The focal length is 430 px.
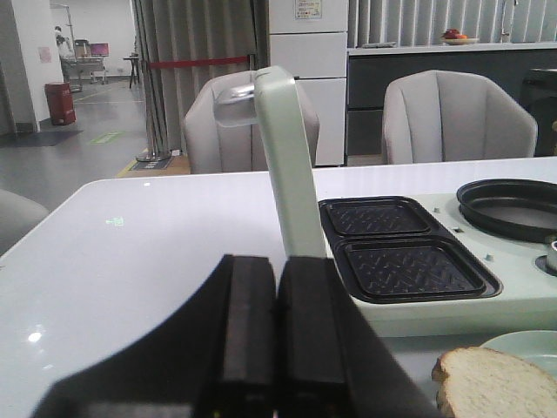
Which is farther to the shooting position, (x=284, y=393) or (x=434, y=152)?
(x=434, y=152)

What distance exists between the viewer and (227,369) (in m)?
0.074

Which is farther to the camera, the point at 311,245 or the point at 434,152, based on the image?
the point at 434,152

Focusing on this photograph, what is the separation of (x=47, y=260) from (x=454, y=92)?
130.1 cm

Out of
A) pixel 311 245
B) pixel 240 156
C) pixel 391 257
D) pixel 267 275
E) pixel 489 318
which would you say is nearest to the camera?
pixel 267 275

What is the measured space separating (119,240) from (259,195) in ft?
0.876

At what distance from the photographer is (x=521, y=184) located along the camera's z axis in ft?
1.916

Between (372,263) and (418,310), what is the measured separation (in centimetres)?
8.1

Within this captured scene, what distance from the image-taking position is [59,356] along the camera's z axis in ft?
1.308

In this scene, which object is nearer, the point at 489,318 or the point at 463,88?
the point at 489,318

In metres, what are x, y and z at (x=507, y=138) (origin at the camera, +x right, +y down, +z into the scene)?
(0.723, -0.161, 1.360)

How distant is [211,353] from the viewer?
0.073m

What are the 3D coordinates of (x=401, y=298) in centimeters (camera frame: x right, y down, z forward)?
(10.6, 9.4, 37.2)

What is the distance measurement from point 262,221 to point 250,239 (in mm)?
66

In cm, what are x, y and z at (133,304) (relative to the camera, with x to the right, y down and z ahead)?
(-16.1, 12.7, 47.5)

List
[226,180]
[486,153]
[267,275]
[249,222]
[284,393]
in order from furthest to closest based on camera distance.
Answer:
1. [486,153]
2. [226,180]
3. [249,222]
4. [267,275]
5. [284,393]

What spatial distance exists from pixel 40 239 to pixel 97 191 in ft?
0.720

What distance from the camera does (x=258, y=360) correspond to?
76 millimetres

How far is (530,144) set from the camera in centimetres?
132.5

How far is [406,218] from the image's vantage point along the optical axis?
1.746 feet

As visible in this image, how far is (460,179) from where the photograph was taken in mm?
845

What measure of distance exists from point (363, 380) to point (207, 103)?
158.1 cm

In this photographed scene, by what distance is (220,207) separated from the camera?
2.441ft
